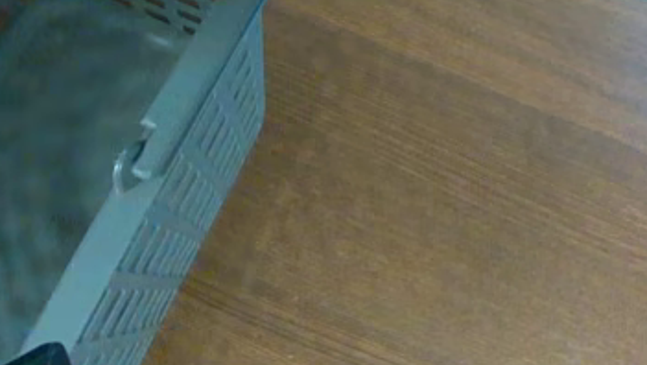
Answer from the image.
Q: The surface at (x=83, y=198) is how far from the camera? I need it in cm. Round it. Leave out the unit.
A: 50
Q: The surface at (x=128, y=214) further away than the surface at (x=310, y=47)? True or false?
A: false
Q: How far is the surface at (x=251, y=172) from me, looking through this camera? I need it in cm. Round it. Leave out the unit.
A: 53
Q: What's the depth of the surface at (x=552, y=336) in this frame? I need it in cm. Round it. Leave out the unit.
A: 48
